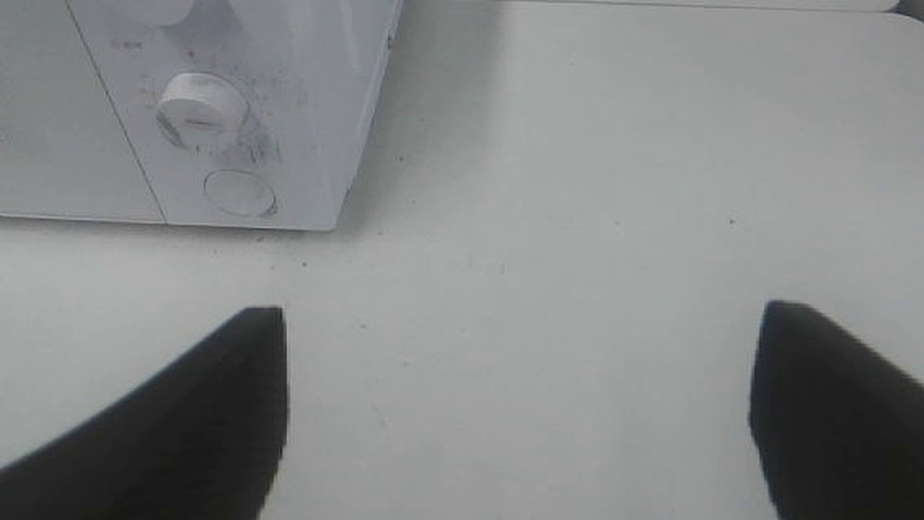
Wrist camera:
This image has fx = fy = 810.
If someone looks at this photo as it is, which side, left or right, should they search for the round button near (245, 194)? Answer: left
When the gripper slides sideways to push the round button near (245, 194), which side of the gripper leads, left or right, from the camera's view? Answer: left
